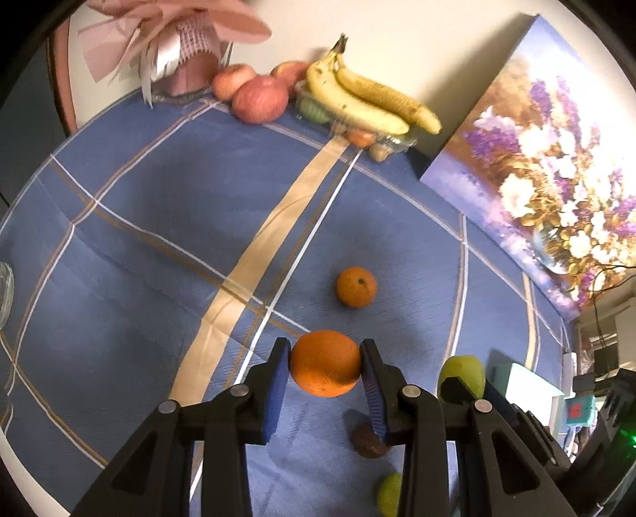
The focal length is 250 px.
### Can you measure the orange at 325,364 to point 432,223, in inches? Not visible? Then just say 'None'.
11.0 inches

